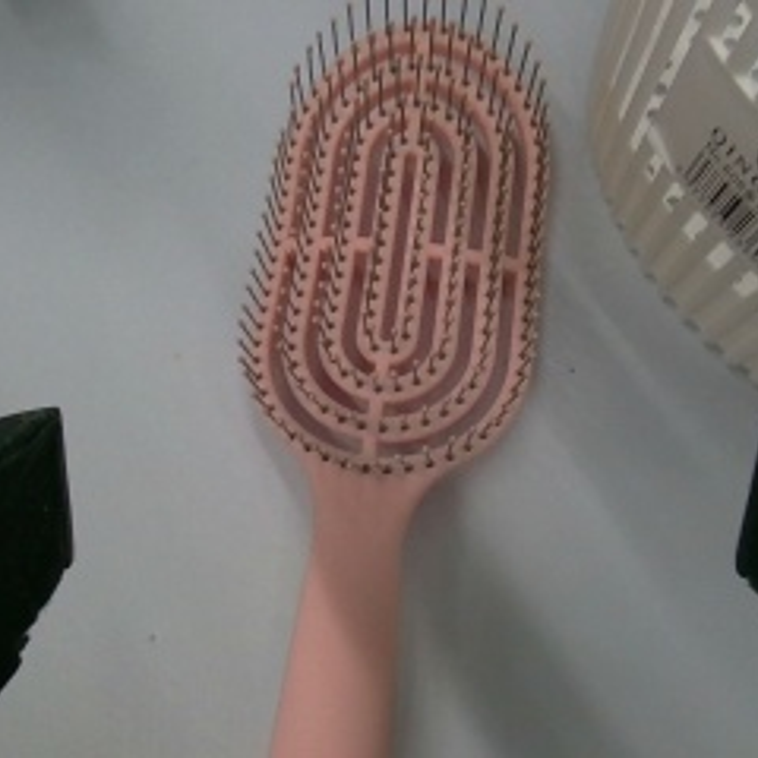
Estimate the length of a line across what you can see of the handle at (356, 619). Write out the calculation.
Real size ≈ 2.1 cm
Endpoints: (299, 612), (396, 625)
Apparent size = √((396 - 299)² + (625 - 612)²) = 98 px
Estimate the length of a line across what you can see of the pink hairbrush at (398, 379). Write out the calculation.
Real size ≈ 6.9 cm
Endpoints: (244, 368), (521, 389)
Apparent size = √((521 - 244)² + (389 - 368)²) = 278 px
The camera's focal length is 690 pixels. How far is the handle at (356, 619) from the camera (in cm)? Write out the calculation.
Distance from the camera = focal length · real size / apparent size = 690 · 2.1 / 98 = 14.8 cm
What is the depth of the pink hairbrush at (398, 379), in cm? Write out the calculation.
Distance from the camera = focal length · real size / apparent size = 690 · 6.9 / 278 = 17.1 cm
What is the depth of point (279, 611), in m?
0.171
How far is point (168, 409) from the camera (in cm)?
18.6
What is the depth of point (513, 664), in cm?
16.2
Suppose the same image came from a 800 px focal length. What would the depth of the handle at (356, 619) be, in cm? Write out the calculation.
Distance from the camera = focal length · real size / apparent size = 800 · 2.1 / 98 = 17.1 cm
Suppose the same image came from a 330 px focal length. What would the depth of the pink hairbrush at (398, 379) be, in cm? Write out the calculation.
Distance from the camera = focal length · real size / apparent size = 330 · 6.9 / 278 = 8.2 cm
